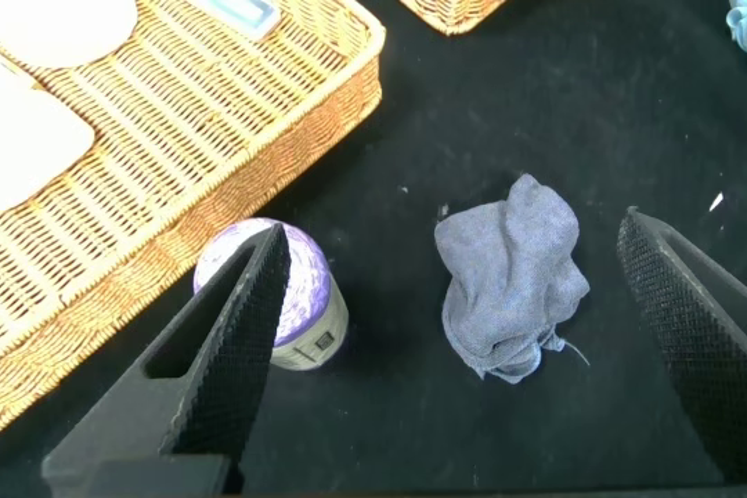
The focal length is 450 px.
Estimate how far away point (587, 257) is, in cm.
34.0
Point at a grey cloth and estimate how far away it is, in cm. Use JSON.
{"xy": [519, 288], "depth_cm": 26.6}
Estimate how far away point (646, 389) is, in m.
0.309
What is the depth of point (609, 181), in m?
0.367
